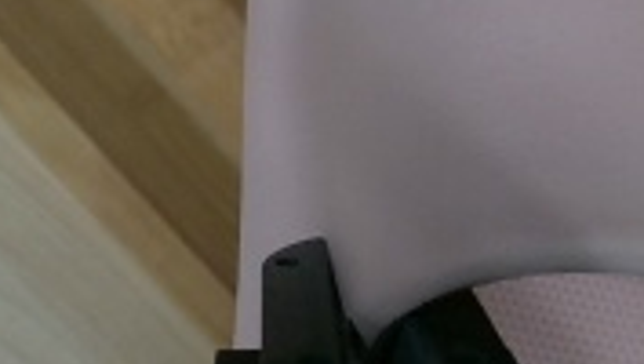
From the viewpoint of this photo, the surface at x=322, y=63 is 12.7 cm away.
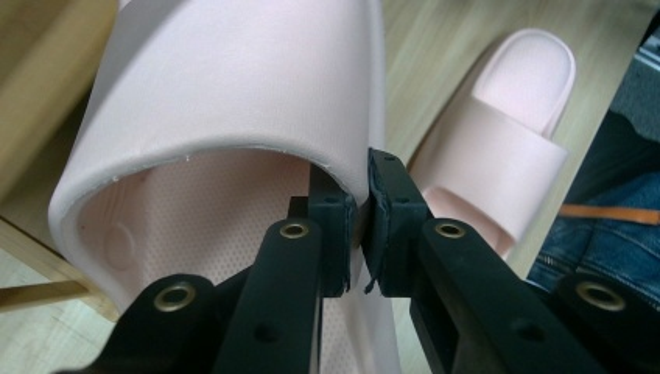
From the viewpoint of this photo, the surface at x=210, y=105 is 8.9 cm away.
